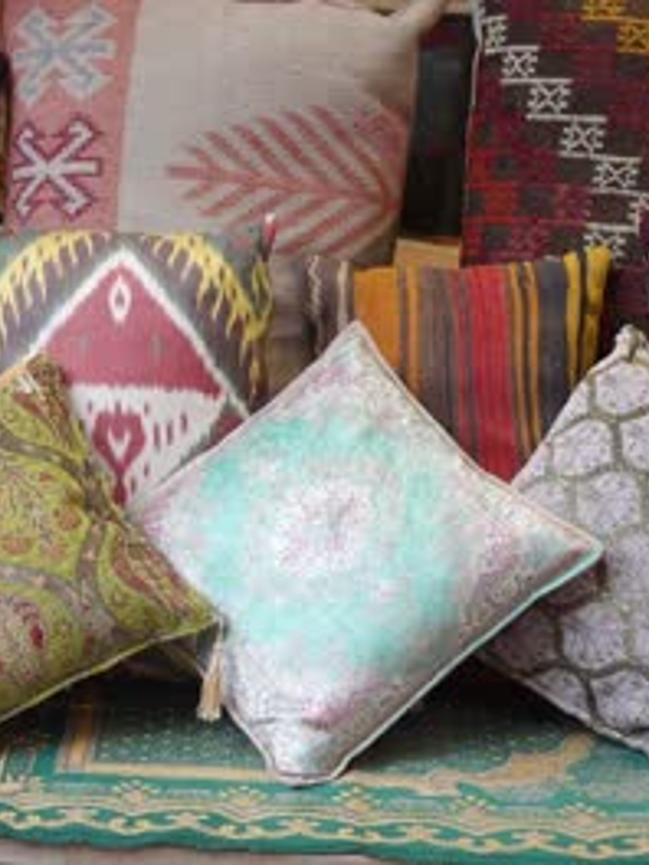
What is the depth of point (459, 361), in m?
2.28
